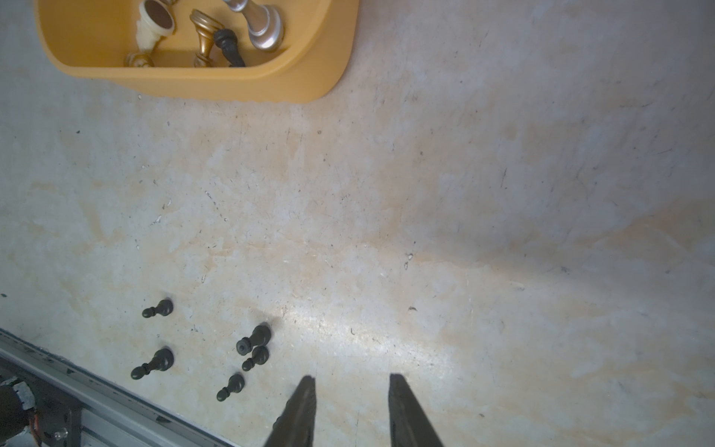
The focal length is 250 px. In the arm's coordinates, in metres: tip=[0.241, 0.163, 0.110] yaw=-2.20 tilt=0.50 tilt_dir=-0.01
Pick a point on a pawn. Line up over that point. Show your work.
Pawn: pixel (165, 306)
Going straight down, the gripper lands at: (394, 296)
Offset right in the picture ~ -0.228 m
Offset up in the picture ~ -0.028 m
Picture right, in the arm's axes = (cos(yaw), sin(yaw)) = (cos(-2.20), sin(-2.20)) = (-0.589, -0.808)
Picture up, in the arm's axes = (-sin(yaw), cos(yaw)) = (0.808, -0.589)
Move = offset right * picture right + offset up * picture up = -0.228 * (-0.589, -0.808) + (-0.028) * (0.808, -0.589) = (0.112, 0.201) m
Goal = tip + move = (0.241, 0.163) + (0.112, 0.201) = (0.353, 0.364) m
Distance to move = sqrt(0.112**2 + 0.201**2) = 0.230 m
Lined up before moving (within 0.02 m)? 0.230 >= 0.02, so no
